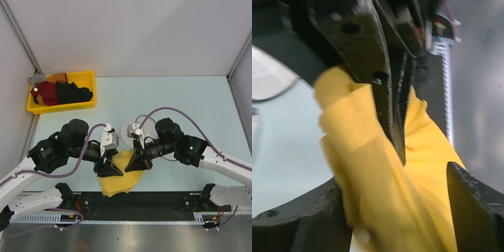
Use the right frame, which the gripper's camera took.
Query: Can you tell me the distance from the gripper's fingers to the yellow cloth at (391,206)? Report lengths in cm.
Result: 4.9 centimetres
